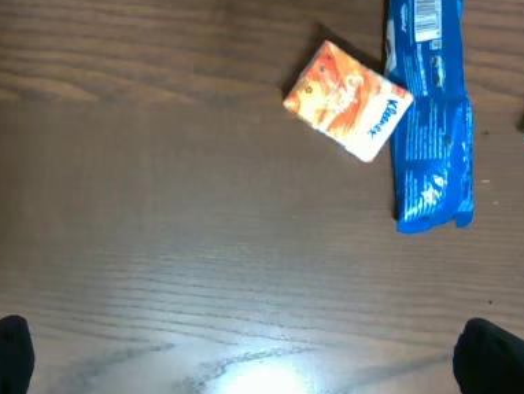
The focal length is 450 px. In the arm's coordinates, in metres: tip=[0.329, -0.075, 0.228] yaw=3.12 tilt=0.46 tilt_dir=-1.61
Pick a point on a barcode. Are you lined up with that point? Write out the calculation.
Barcode: at (428, 11)
Going straight down, the gripper lands at: (235, 233)
Gap right in the picture ≈ 0.128 m
Gap up in the picture ≈ 0.154 m
Picture right, in the arm's axes = (cos(yaw), sin(yaw)) = (cos(3.12), sin(3.12)) = (-1.000, 0.022)
Picture up, in the arm's axes = (-sin(yaw), cos(yaw)) = (-0.022, -1.000)
Move = gap right · picture right + gap up · picture up = 0.128 · (-1.000, 0.022) + 0.154 · (-0.022, -1.000) = (-0.131, -0.151) m
Goal = tip + move = (0.329, -0.075) + (-0.131, -0.151) = (0.198, -0.226) m
Length of the move = √((-0.131)² + (-0.151)²) = 0.200 m
Lined up (within 0.02 m)? 0.200 ≥ 0.02, so no
